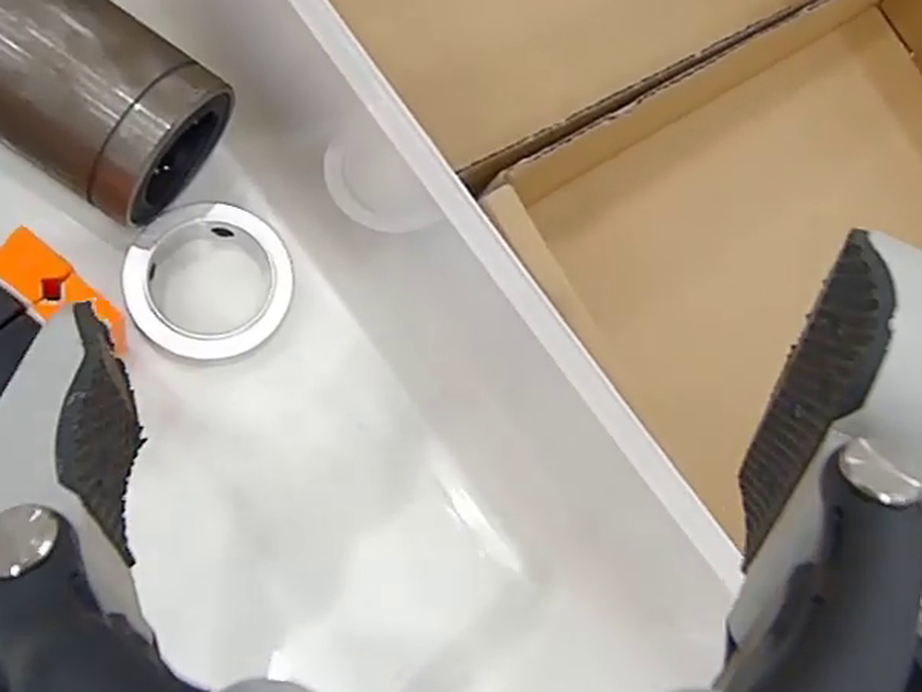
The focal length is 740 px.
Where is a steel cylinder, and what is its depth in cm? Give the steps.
Location: (31, 54)
Edges: (17, 149), (116, 5)
Apparent span = √((116 - 17)² + (149 - 5)²) = 175 px
True span ≈ 4.7 cm
Distance from the camera = focal length × true span / apparent span = 740 × 4.7 / 175 = 19.9 cm
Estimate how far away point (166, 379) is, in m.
0.22
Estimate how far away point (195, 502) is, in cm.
21.6
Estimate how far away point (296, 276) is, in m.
0.24
